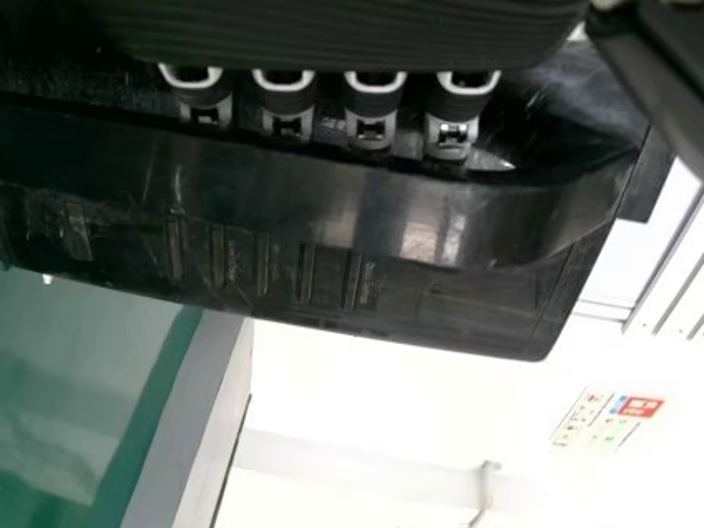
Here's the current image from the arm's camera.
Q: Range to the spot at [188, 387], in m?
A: about 0.709 m
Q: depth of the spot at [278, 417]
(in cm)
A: about 118.7 cm
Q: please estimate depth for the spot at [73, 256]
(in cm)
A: about 24.4 cm
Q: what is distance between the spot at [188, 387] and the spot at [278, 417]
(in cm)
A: about 50.2 cm
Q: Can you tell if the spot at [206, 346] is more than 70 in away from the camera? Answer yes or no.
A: no
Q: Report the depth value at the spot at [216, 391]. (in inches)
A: about 28.4 in
